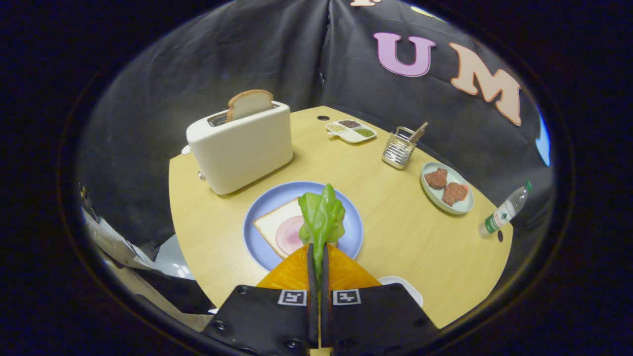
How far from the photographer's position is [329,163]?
43.4 cm

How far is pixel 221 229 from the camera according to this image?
10.59 inches

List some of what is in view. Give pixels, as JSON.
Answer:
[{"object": "bottle", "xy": [503, 210]}]

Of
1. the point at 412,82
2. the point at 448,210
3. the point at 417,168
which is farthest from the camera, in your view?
the point at 412,82

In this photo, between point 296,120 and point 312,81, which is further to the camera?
point 312,81

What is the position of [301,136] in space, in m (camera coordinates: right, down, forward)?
(-0.069, -0.189, 0.528)

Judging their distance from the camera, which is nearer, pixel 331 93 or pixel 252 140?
pixel 252 140

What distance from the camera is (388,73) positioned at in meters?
0.555

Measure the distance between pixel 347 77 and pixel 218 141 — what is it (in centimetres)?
83.9

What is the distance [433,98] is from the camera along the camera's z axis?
479mm

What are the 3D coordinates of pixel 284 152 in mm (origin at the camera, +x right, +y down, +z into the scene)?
(-88, -88, 370)

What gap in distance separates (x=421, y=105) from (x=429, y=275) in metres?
0.743

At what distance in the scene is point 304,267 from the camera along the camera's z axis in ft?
0.328

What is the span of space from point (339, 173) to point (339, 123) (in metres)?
0.291

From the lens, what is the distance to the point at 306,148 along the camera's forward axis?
18.85 inches

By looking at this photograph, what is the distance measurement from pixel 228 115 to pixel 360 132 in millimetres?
440

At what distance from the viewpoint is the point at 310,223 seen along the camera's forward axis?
0.141m

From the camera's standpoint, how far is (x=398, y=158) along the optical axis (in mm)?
417
